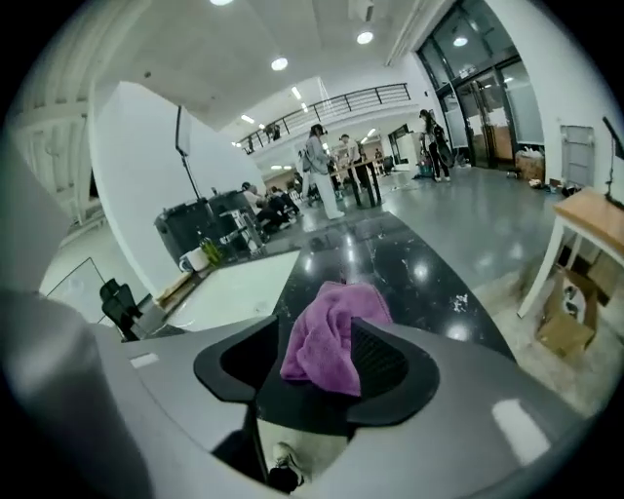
The difference in camera distance, pixel x=274, y=210 minus pixel x=325, y=345, is 298.5 cm.
Pixel x=233, y=149 lies at roughly 295.9 cm from the camera.
In camera coordinates, pixel x=245, y=234 has a depth of 51.4 cm.
Taking depth into account, pixel x=245, y=234 and pixel x=274, y=210 are 276.5 cm apart.
Taking depth into account, pixel x=325, y=345 and pixel x=233, y=149 are 427.4 cm apart.
How much farther pixel x=370, y=289 is than pixel x=328, y=341 from the camera: 3.9 cm.
The image puts pixel x=320, y=322 at a depth of 12.5 cm.
The real-world distance between pixel x=370, y=289 and pixel x=320, y=322 is approximately 6.4 cm.
